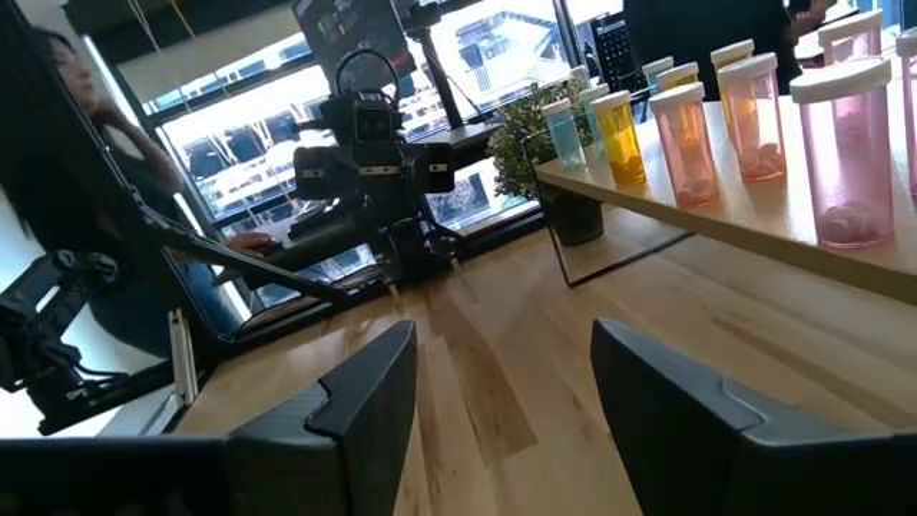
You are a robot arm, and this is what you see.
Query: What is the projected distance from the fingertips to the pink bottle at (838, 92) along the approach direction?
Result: 2.9 inches
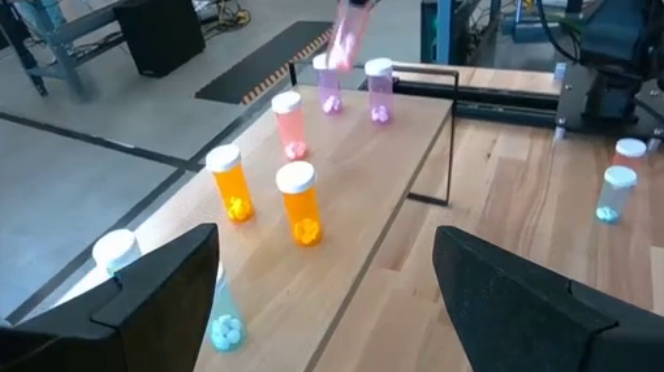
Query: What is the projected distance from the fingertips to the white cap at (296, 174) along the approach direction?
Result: 6.7 inches
